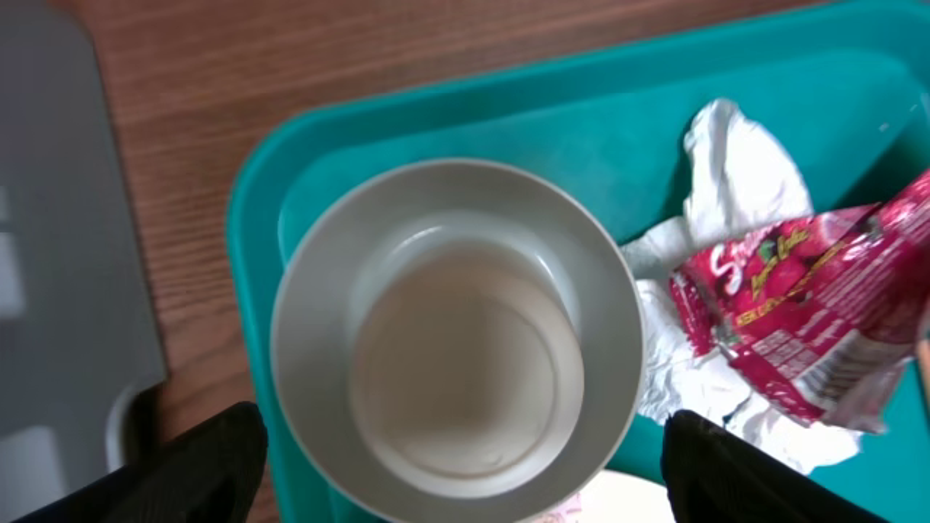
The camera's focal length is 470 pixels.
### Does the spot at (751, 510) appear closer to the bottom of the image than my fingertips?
yes

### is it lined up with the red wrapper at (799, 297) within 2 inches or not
no

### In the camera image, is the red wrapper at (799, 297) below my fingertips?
no

